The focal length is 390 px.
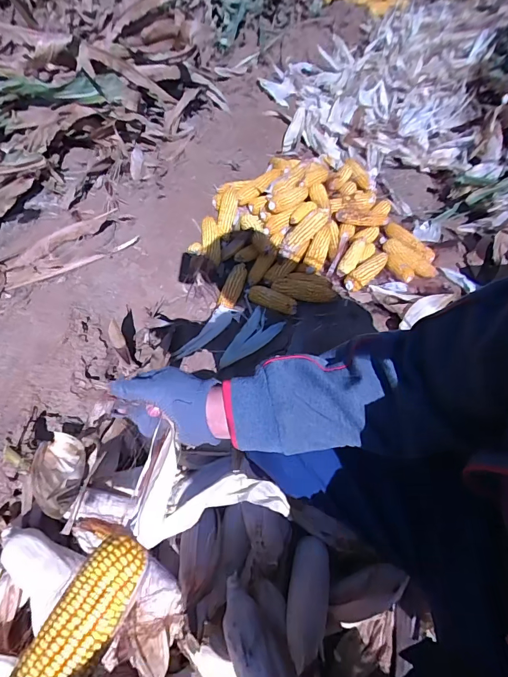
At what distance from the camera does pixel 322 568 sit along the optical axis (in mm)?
639

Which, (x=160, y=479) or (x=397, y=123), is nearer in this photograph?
(x=160, y=479)

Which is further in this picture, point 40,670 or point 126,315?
point 126,315

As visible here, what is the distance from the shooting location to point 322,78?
193.9 cm

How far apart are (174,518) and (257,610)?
0.276 m

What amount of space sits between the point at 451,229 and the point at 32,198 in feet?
4.469

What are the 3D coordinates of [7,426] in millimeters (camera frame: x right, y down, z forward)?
(-471, 167, 744)

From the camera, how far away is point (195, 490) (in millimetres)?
679

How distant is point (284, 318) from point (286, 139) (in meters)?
0.915

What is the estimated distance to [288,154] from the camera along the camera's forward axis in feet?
5.085

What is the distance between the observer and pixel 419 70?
2103 millimetres

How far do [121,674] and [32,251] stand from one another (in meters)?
0.987

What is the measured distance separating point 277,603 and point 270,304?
682mm

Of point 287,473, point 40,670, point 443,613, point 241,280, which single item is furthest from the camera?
point 241,280

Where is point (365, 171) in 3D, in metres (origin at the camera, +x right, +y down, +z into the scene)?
(0.428, -0.645, 1.500)

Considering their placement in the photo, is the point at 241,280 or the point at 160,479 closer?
the point at 160,479

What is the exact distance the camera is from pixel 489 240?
3.884ft

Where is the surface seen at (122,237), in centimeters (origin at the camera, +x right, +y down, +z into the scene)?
(-37.3, -28.7, 110.2)

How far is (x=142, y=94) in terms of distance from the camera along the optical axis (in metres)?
1.481

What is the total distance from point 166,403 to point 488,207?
132.7 centimetres

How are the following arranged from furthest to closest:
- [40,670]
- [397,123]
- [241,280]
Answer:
[397,123] → [241,280] → [40,670]

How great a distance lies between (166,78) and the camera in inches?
61.45

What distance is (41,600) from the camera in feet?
1.808
